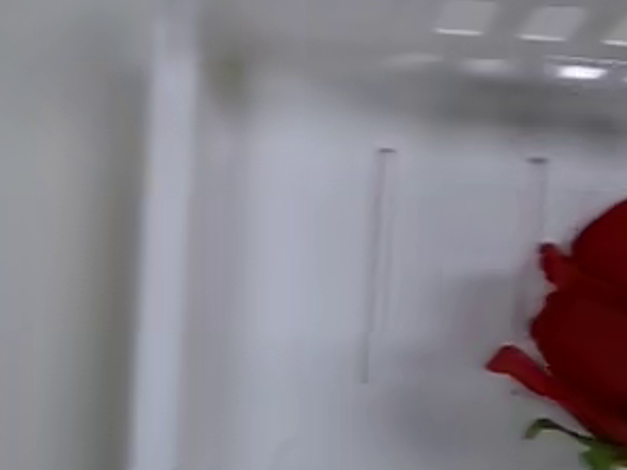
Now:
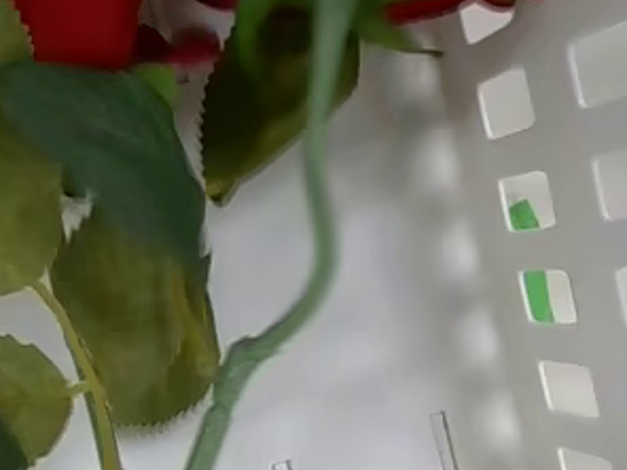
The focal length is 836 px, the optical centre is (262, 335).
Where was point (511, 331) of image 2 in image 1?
out of view
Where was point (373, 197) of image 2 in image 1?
out of view
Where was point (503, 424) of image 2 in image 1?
out of view
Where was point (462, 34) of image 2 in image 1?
out of view
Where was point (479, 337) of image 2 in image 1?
out of view
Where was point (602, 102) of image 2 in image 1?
out of view
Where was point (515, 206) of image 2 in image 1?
out of view
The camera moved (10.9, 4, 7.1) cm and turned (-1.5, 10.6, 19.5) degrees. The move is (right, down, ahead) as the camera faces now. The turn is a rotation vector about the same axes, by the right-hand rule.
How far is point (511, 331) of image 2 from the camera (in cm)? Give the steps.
Same point in image 1: out of view, so can't triangulate
Depth ≈ 22.8 cm
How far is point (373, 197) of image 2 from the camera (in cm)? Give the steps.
Same point in image 1: out of view, so can't triangulate
Depth ≈ 22.6 cm
